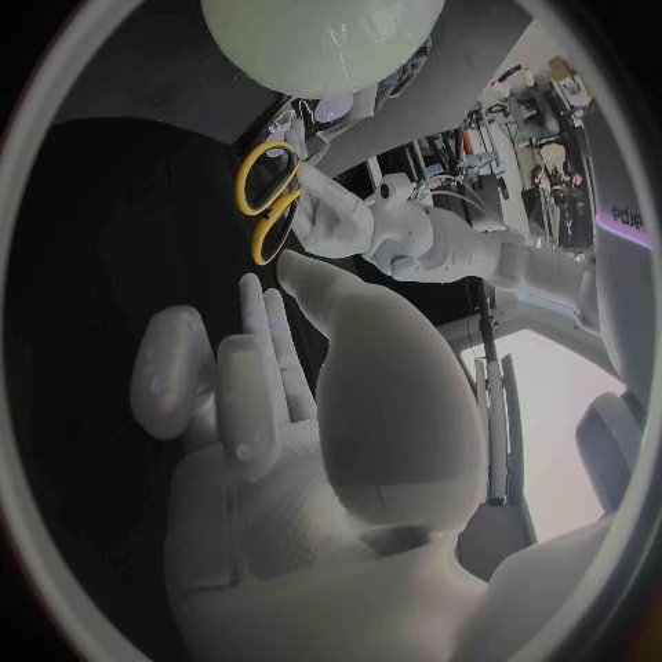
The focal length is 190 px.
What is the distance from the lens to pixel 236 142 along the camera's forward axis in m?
0.268

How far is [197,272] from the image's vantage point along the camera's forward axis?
0.483 metres

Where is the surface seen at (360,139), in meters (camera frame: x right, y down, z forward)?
(0.093, -0.413, 0.404)

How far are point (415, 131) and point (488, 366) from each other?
61.4 cm

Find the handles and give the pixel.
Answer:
[269, 200]

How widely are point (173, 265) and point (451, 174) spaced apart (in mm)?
1004

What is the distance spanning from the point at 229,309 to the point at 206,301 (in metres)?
0.094

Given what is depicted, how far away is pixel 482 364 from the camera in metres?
0.485

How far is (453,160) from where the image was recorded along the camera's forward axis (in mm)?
533

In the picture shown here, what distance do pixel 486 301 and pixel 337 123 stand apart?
2.113ft

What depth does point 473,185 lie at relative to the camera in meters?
1.091

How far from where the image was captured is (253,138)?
267mm

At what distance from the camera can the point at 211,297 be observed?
526mm

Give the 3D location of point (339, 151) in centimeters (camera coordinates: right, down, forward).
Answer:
(3.8, -40.6, 43.8)

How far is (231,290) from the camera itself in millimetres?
607
